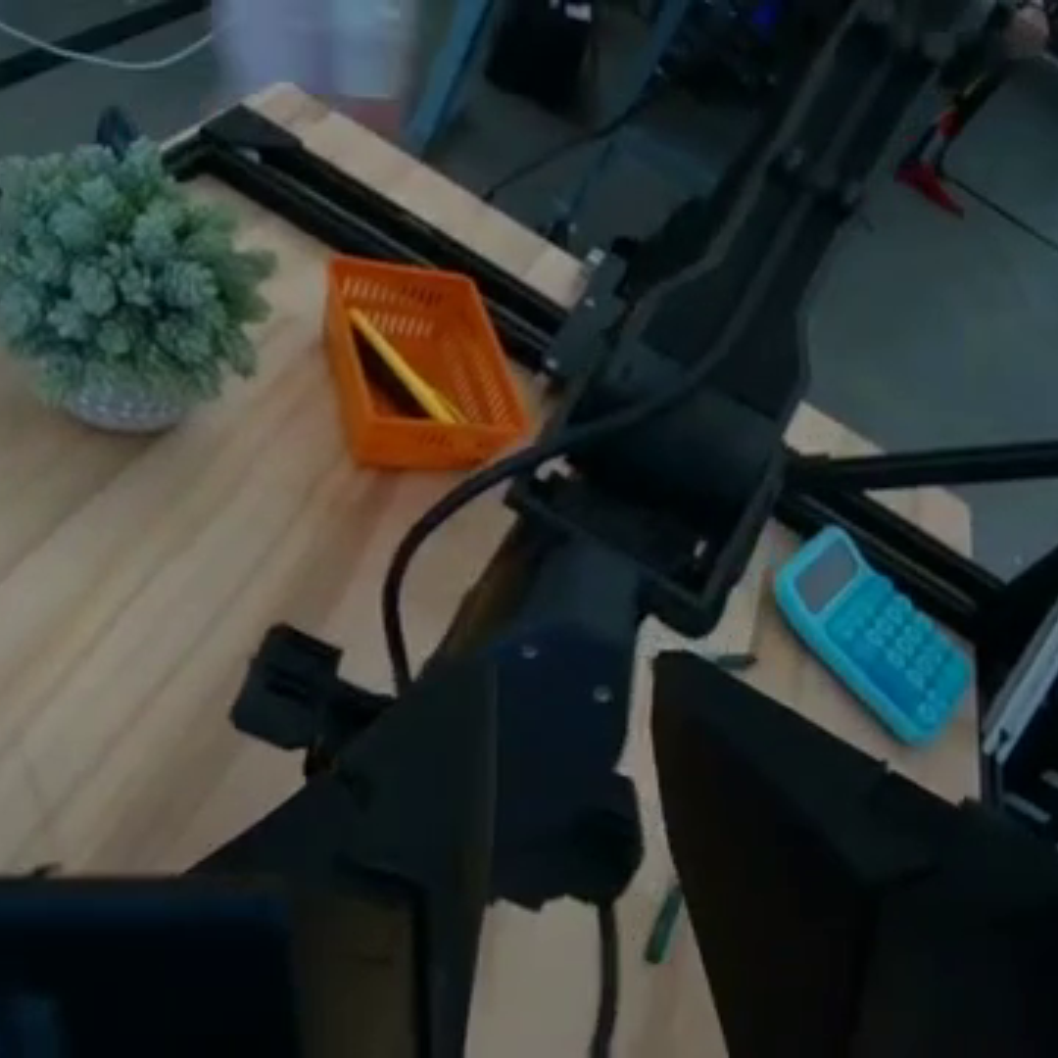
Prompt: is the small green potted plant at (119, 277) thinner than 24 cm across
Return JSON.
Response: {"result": true}

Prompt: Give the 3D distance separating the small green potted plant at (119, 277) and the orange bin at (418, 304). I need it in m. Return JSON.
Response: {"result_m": 0.261}

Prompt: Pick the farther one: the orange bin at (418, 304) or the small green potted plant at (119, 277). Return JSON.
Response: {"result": "orange bin"}

